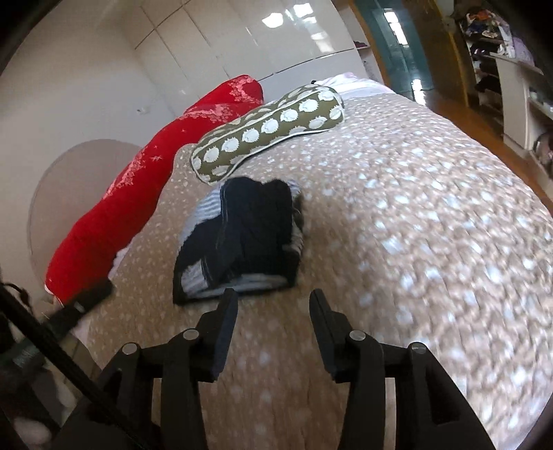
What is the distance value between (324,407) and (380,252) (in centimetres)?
13.6

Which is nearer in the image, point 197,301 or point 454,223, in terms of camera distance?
point 454,223

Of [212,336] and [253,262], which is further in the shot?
[253,262]

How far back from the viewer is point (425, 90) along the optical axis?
176.1 cm

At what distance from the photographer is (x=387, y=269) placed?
0.521 feet

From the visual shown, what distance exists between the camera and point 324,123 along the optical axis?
1.370 feet

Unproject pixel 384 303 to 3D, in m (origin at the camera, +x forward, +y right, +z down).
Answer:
(0.142, 0.086, 0.049)

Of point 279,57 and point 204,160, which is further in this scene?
point 279,57

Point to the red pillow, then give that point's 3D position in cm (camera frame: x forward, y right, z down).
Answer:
[138, 194], at (56.4, -42.1, -13.9)

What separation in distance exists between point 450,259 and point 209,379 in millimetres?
188

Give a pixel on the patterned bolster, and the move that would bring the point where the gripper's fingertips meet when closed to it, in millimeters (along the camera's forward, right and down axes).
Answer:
(270, 132), offset (303, -7, -274)

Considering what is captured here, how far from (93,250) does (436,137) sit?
0.812 meters

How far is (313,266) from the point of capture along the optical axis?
19.8cm

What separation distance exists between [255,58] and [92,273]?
7.028 feet

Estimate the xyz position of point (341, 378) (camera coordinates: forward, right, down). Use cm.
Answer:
(6.5, 2.6, 5.2)

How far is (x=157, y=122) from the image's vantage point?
1830 mm

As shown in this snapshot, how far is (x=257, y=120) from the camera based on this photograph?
16.99 inches

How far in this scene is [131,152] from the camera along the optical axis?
5.108 feet

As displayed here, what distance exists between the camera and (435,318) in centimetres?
11.1
